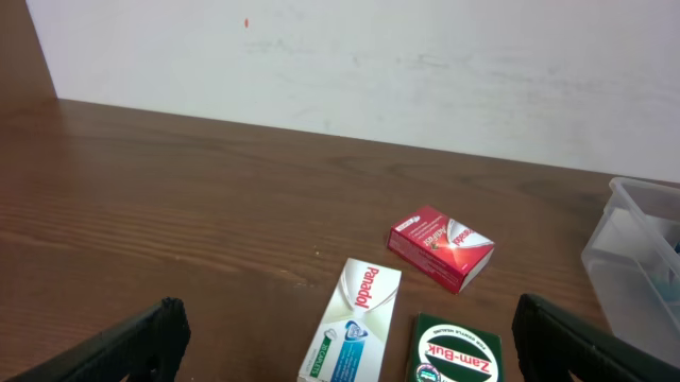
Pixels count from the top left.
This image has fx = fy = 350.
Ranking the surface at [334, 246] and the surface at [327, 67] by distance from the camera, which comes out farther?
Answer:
The surface at [327, 67].
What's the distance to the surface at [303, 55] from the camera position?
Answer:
54.4 centimetres.
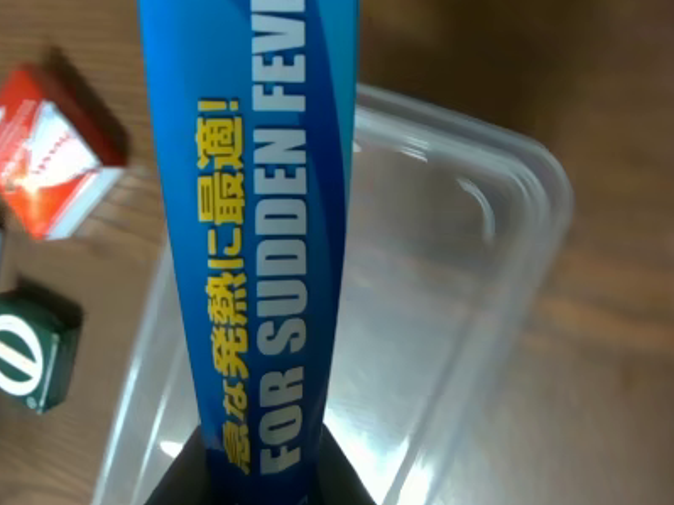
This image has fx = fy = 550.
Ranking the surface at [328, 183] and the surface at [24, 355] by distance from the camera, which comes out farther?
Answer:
The surface at [24, 355].
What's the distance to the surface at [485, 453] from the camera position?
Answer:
29.5 centimetres.
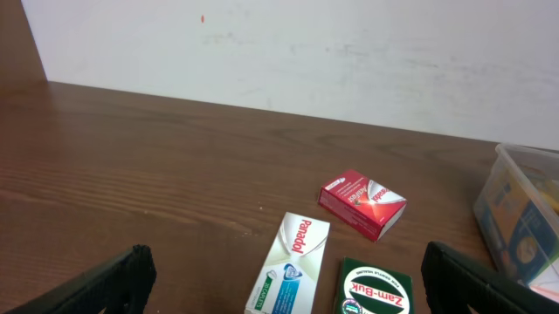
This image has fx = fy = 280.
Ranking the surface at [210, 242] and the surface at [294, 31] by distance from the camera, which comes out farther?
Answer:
The surface at [294, 31].
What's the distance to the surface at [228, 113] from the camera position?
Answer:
58.0 centimetres.
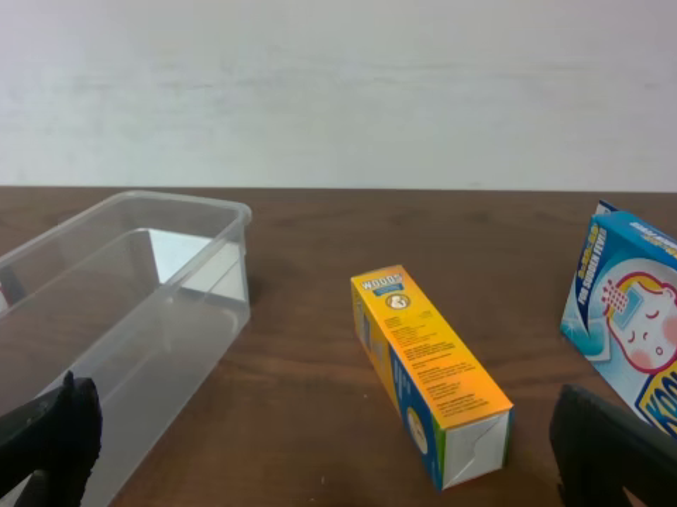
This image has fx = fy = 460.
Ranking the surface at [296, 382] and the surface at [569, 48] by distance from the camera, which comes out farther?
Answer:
The surface at [569, 48].
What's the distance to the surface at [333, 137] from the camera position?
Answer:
57.9 centimetres.
